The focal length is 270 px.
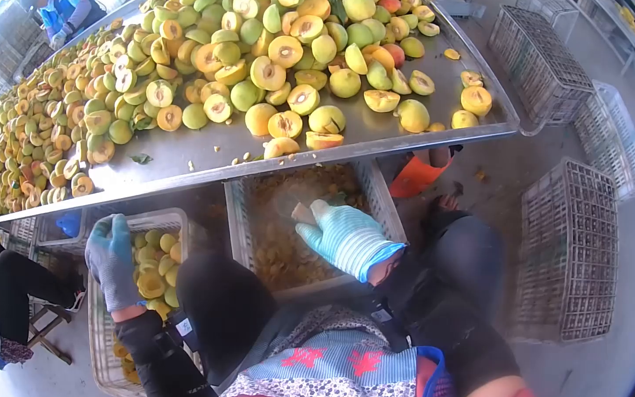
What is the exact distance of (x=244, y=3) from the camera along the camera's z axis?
428mm

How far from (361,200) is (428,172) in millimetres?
201

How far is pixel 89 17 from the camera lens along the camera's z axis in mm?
953

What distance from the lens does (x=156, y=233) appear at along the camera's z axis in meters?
0.65

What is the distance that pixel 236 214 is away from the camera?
1.929ft

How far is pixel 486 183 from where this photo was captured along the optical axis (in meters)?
0.80

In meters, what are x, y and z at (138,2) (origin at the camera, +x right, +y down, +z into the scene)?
(-0.840, -0.972, 0.836)

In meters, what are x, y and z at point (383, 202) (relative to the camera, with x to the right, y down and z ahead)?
(0.139, 0.008, 0.556)

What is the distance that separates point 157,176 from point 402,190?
62.8 cm

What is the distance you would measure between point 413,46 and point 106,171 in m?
0.77

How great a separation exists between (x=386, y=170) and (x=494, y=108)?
27.4cm

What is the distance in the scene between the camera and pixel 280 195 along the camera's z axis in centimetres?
77.9

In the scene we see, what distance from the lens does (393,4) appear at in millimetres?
515

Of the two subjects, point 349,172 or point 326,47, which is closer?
point 326,47

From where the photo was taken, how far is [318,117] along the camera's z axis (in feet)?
1.45

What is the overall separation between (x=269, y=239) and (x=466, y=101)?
1.755 feet

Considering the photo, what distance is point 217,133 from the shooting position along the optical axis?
49.1 centimetres

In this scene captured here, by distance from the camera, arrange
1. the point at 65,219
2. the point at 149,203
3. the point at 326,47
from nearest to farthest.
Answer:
the point at 326,47 < the point at 65,219 < the point at 149,203

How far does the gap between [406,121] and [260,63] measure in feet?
0.90

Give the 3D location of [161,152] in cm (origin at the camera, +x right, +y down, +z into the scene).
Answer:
(-32.7, -9.6, 49.4)

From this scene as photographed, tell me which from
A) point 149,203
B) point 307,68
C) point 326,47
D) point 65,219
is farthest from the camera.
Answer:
point 149,203
